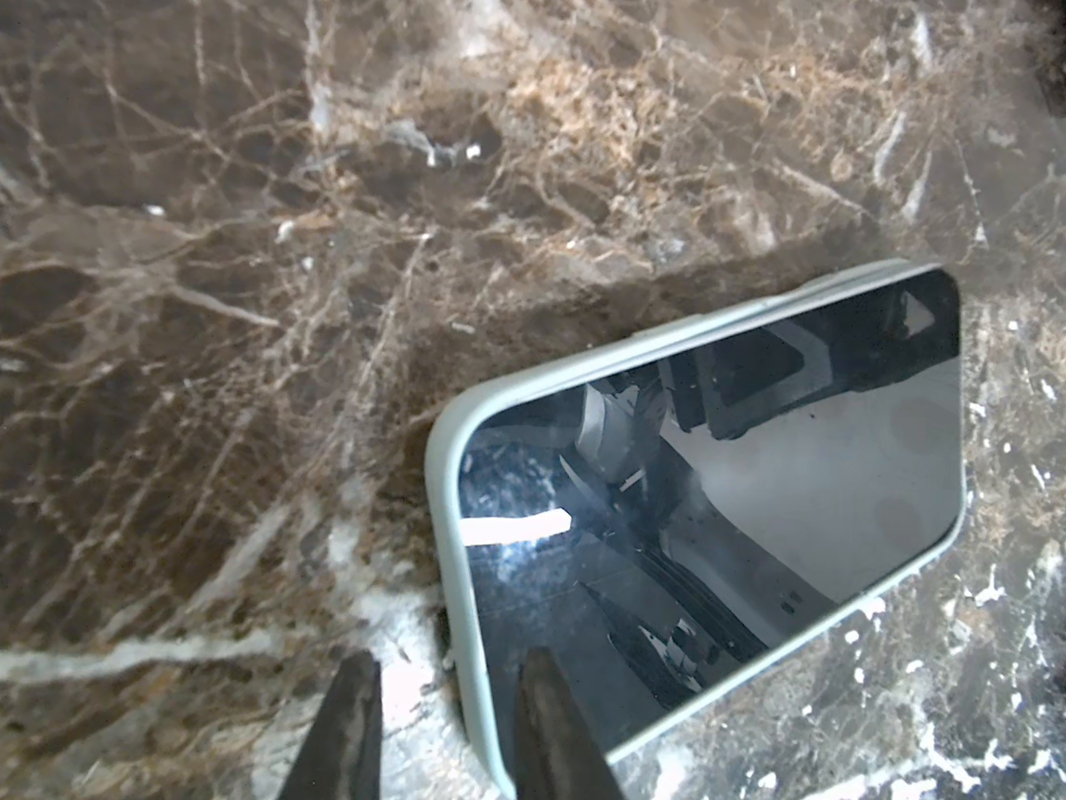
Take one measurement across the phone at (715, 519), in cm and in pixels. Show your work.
True span ~ 7.7 cm
Endpoints: (654, 329), (763, 669)
Span in pixels = sqrt((763 - 654)**2 + (669 - 329)**2) = 357 px
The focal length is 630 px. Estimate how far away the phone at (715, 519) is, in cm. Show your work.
Depth = focal length * true span / span in pixels = 630 * 7.7 / 357 = 13.6 cm
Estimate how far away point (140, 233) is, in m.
0.099
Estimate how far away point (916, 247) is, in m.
0.180
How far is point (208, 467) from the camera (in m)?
0.103
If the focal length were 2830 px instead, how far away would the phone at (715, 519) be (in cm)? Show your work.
Depth = focal length * true span / span in pixels = 2830 * 7.7 / 357 = 61.0 cm
